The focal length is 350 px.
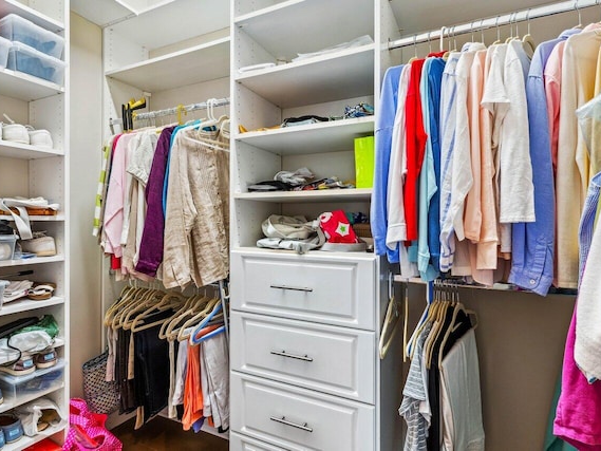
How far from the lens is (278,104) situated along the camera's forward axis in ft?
6.13

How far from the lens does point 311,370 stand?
1.35 meters

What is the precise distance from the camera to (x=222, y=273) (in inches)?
65.2

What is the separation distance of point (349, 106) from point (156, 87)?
4.24ft

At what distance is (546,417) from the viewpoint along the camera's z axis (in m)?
1.43

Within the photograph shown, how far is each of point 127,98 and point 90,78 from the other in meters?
0.22

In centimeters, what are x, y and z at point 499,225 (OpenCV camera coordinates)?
(58, 0, 103)

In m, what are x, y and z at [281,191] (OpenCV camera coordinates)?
(-0.08, -0.14, 1.51)

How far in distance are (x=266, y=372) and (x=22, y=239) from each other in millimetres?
1166

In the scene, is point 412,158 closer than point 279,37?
Yes

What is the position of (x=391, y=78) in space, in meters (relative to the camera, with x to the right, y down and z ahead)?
(0.31, -0.50, 1.21)

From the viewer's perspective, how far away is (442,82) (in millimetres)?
1120

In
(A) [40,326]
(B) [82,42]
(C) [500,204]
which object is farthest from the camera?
(B) [82,42]

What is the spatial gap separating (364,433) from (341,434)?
0.09 meters

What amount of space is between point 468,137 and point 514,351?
100 centimetres

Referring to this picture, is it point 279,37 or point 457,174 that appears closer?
point 457,174

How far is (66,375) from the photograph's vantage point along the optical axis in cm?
165

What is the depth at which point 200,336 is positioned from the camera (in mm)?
1663

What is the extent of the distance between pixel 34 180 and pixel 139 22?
1036 millimetres

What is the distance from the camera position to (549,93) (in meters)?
0.99

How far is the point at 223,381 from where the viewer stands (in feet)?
5.59

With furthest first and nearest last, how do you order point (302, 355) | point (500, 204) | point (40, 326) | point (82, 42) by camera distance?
point (82, 42), point (40, 326), point (302, 355), point (500, 204)
